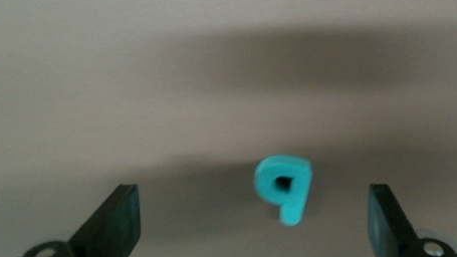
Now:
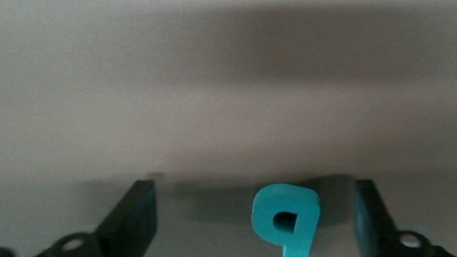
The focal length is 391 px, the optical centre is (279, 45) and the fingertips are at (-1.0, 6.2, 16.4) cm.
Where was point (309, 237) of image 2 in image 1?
[304, 195]
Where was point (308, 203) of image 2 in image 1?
[303, 168]
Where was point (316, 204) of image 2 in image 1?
[309, 168]
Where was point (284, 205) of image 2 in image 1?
[282, 172]
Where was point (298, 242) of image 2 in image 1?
[294, 200]
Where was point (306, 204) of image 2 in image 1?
[301, 169]
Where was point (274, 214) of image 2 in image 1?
[274, 179]
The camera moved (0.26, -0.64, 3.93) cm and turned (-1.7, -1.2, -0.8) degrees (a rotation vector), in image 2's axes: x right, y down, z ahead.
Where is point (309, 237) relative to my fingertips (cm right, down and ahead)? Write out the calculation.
Same point in image 1: (304, 195)
Lens distortion: small
Without the rotation = (304, 195) rotated by (1.7, 1.2, 0.8) degrees = (310, 182)
Disparity in y = 182 − 237 = -55 px
Pixels from centre = 182 − 45 = 137 px
Depth = (focal length × move down − pixels from centre × move ahead) / disparity = (391 × (-0.64) − 137 × 3.93) / (-55) = (-250.24 − 538.41) / (-55) = -788.65 / (-55) = 14.3 cm
Right of the camera = (x − centre x) × depth / focal length = (309 − 279) × 14.3 / 391 = 1.1 cm
Down from the camera = (y − centre y) × depth / focal length = (237 − 45) × 14.3 / 391 = 7.0 cm
Offset = (right, down, depth) − fingertips = (1.1, 7.0, 14.3) − (-1.0, 6.2, 16.4) = (2.1, 0.8, -2.1) cm
Would the fingertips close on that exact spot? maybe
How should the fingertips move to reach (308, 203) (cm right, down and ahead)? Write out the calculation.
Same point in image 1: (303, 168)
Lens distortion: small
Without the rotation = (303, 168) rotated by (1.7, 1.2, 0.8) degrees = (309, 156)
Disparity in y = 156 − 203 = -47 px
Pixels from centre = 156 − 45 = 111 px
Depth = (focal length × move down − pixels from centre × move ahead) / disparity = (391 × (-0.64) − 111 × 3.93) / (-47) = (-250.24 − 436.23) / (-47) = -686.47 / (-47) = 14.6 cm
Right of the camera = (x − centre x) × depth / focal length = (308 − 279) × 14.6 / 391 = 1.1 cm
Down from the camera = (y − centre y) × depth / focal length = (203 − 45) × 14.6 / 391 = 5.9 cm
Offset = (right, down, depth) − fingertips = (1.1, 5.9, 14.6) − (-1.0, 6.2, 16.4) = (2.1, -0.3, -1.8) cm
Would the fingertips close on that exact spot? maybe
